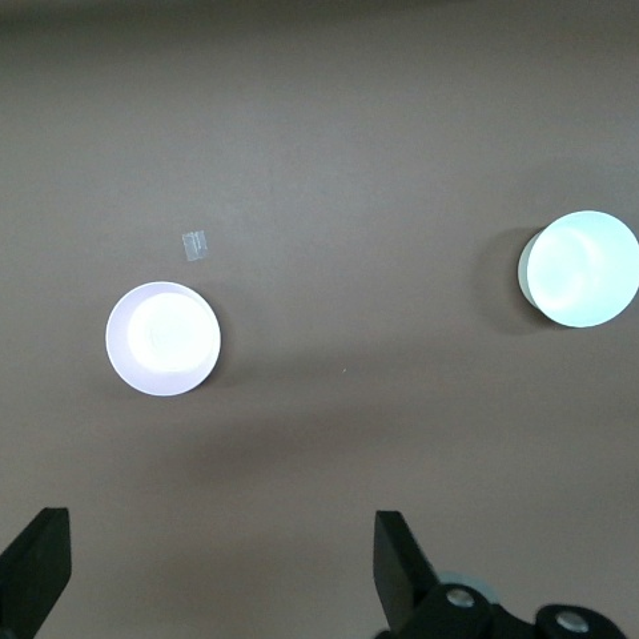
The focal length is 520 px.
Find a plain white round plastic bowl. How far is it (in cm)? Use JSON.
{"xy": [582, 262], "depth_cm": 54.1}
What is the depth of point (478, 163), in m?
0.549
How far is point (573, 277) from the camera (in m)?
0.541
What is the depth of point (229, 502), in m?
0.598
